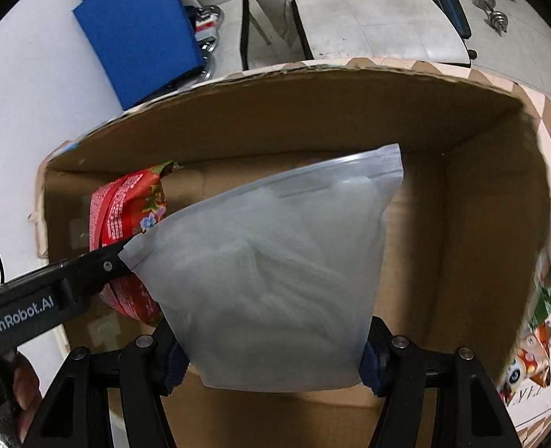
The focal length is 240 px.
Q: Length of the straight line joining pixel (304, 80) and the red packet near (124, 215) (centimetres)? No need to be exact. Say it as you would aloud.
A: Twelve centimetres.
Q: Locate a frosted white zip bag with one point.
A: (273, 278)
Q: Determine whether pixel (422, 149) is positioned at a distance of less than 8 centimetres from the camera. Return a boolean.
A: False
